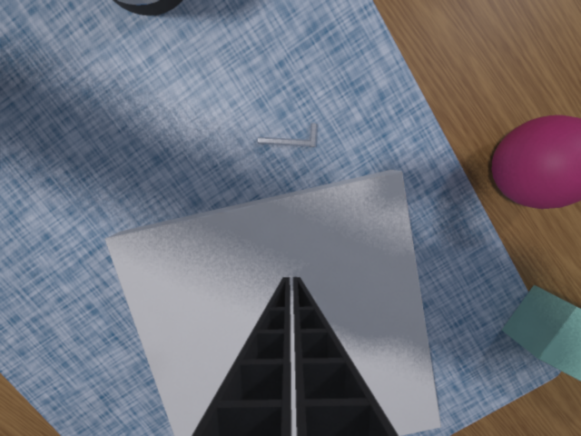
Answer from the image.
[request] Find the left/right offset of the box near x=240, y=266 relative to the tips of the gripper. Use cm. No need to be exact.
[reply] 3 centimetres left.
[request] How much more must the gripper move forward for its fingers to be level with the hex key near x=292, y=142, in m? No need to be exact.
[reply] The hex key near x=292, y=142 is 0.10 metres ahead.
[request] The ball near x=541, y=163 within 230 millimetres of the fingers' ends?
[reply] Yep.
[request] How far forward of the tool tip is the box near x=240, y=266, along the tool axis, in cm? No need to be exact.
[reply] About 8 centimetres.
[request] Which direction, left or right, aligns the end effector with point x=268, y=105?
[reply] Left, that's it.
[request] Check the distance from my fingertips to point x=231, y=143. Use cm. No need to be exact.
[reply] Roughly 12 centimetres.
